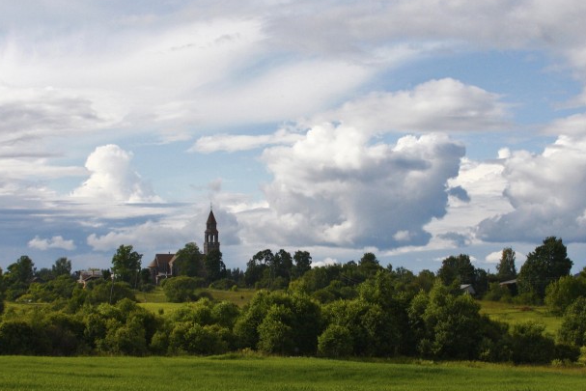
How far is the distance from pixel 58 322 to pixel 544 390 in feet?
174

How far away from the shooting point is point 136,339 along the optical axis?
2975 inches

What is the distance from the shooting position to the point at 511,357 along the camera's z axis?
249 feet

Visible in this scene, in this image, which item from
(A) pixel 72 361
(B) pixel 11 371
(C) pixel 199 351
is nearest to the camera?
(B) pixel 11 371

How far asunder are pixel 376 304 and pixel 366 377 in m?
29.8

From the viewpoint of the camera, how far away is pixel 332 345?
75658mm

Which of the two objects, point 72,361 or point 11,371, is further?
point 72,361

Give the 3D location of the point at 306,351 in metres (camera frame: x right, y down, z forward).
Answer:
(1.43, 16.83, 79.38)

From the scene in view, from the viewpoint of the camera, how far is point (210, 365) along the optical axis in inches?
2098

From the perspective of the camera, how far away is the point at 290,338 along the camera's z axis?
7746cm

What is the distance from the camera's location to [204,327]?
76.8 meters

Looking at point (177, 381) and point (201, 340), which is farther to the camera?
point (201, 340)

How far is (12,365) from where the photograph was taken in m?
49.7

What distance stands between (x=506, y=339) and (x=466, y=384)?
1240 inches

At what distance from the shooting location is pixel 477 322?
78354mm

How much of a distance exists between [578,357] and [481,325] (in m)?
10.2

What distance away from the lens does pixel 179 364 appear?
5382 cm

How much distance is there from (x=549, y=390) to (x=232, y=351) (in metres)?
41.4

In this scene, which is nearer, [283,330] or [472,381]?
[472,381]

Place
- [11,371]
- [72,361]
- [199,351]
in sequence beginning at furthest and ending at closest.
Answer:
[199,351]
[72,361]
[11,371]

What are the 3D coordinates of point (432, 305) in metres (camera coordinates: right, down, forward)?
(15.05, 11.89, 79.87)

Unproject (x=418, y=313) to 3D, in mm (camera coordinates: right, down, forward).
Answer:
(13612, 12830, 80546)

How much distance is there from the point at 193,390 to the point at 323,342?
39.7 m
